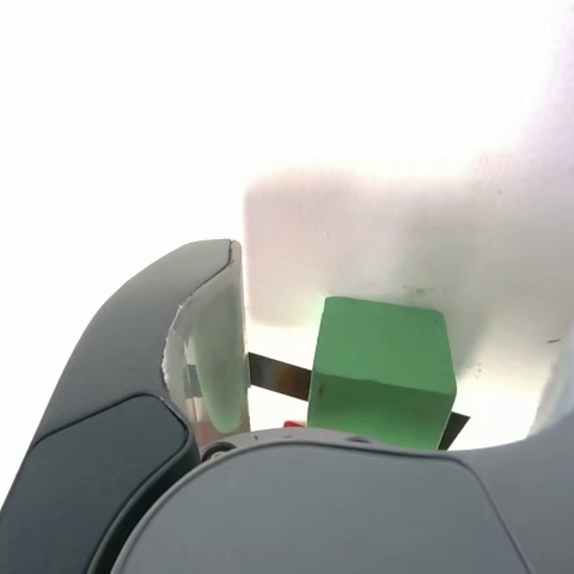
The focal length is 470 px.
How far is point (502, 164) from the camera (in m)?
0.128
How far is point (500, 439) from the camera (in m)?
0.182
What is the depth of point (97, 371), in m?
0.078
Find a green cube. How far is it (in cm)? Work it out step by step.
Pixel: (380, 371)
Edges: (313, 360), (456, 384)
Size in pixels = √((456 - 313)² + (384 - 360)²) = 145 px
Physical size ≈ 4.0 cm
Depth = focal length · physical size / size in pixels = 470 · 4.0 / 145 = 13.0 cm
